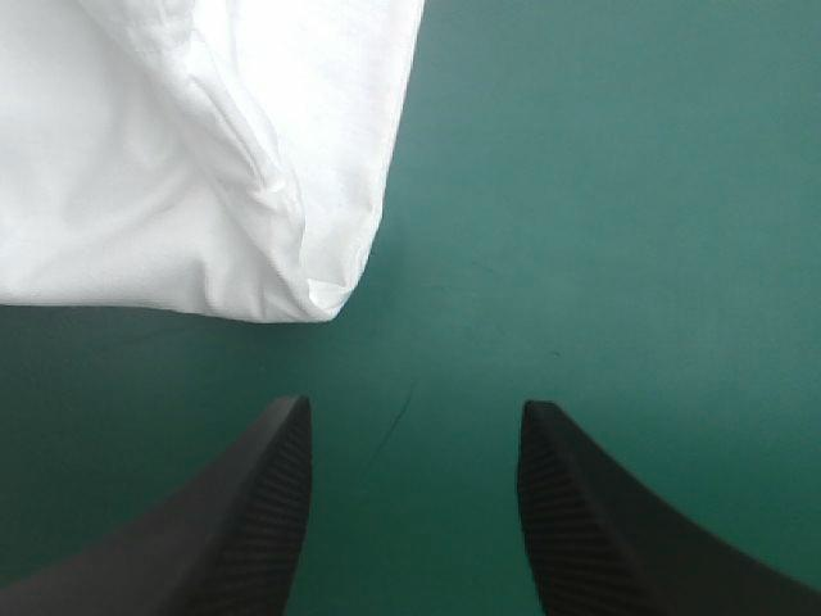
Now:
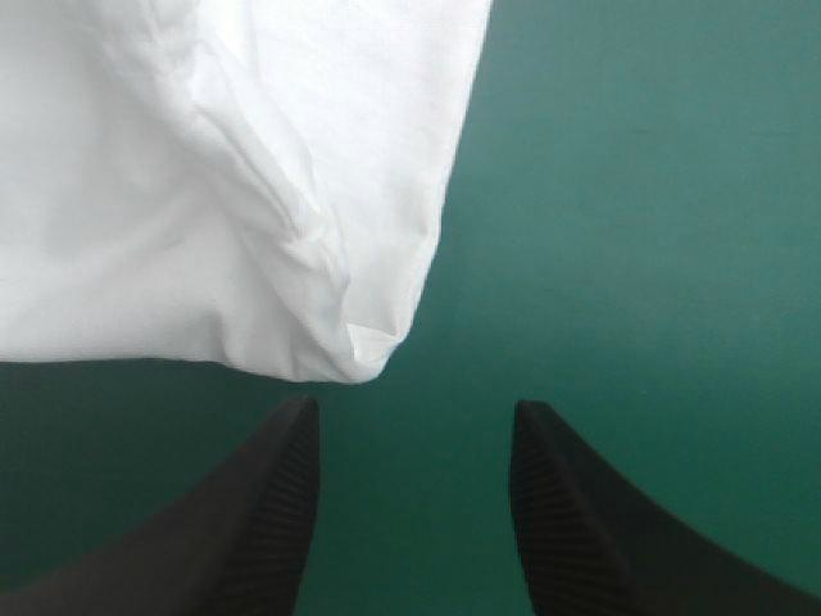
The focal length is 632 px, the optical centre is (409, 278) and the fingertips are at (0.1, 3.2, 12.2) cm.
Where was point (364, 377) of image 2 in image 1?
[321, 318]
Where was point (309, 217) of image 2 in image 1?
[274, 173]
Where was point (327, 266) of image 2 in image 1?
[287, 208]
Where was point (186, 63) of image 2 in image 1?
[184, 44]
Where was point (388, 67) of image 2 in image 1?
[338, 79]
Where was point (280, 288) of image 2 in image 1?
[251, 231]
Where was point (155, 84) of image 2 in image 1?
[162, 55]
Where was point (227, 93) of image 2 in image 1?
[213, 70]
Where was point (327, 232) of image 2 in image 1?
[288, 185]
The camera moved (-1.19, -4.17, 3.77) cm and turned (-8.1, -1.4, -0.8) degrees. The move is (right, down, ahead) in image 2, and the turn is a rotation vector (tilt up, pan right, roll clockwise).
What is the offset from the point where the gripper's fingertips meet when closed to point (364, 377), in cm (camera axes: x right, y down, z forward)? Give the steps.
Same point in image 1: (321, 318)
Lens distortion: small
With the camera's turn undone = (321, 318) rotated by (8.1, 1.4, 0.8) degrees = (337, 227)
Shift in y = 227 - 377 = -150 px
Pixels from centre = 227 - 278 = -51 px
Depth = (focal length · move down - pixels from centre · move ahead) / shift = (632 · (-4.17) - (-51) · 3.77) / (-150) = (-2635.44 - (-192.27)) / (-150) = -2443.17 / (-150) = 16.3 cm
Right of the camera = (x - centre x) · depth / focal length = (364 - 409) · 16.3 / 632 = -1.2 cm
Down from the camera = (y - centre y) · depth / focal length = (377 - 278) · 16.3 / 632 = 2.6 cm
From the fingertips = (right, down, depth) - fingertips = (-1.2, 2.6, 16.3) - (0.1, 3.2, 12.2) = (-1.3, -0.6, 4.1) cm
Between the fingers? no
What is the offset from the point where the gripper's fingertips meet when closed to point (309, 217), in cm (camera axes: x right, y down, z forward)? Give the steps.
Same point in image 1: (274, 173)
Lens distortion: small
With the camera's turn undone = (274, 173) rotated by (8.1, 1.4, 0.8) degrees = (288, 77)
Shift in y = 77 - 217 = -140 px
Pixels from centre = 77 - 278 = -201 px
Depth = (focal length · move down - pixels from centre · move ahead) / shift = (632 · (-4.17) - (-201) · 3.77) / (-140) = (-2635.44 - (-757.77)) / (-140) = -1877.67 / (-140) = 13.4 cm
Right of the camera = (x - centre x) · depth / focal length = (309 - 409) · 13.4 / 632 = -2.1 cm
Down from the camera = (y - centre y) · depth / focal length = (217 - 278) · 13.4 / 632 = -1.3 cm
From the fingertips = (right, down, depth) - fingertips = (-2.1, -1.3, 13.4) - (0.1, 3.2, 12.2) = (-2.2, -4.5, 1.2) cm
Between the fingers? no
